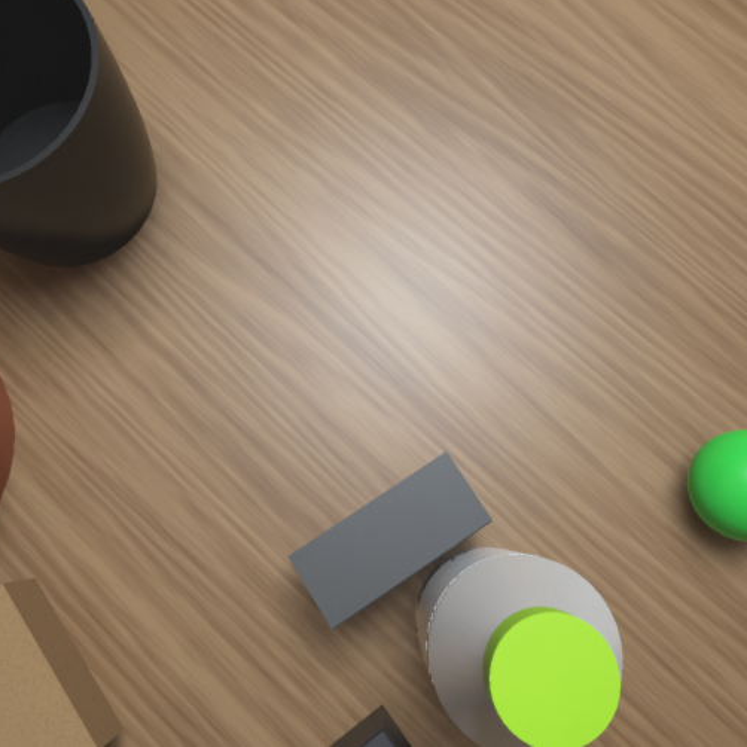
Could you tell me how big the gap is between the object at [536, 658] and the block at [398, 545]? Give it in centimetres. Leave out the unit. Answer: 0.5
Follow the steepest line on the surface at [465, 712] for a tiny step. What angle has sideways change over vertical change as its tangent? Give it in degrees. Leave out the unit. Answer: 30
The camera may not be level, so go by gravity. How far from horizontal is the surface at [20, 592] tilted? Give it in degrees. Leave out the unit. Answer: 90
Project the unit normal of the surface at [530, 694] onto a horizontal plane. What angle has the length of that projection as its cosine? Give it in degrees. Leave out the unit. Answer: 90
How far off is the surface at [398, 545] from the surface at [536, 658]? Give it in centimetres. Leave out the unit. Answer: 8.3
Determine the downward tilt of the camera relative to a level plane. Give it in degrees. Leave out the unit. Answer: 80
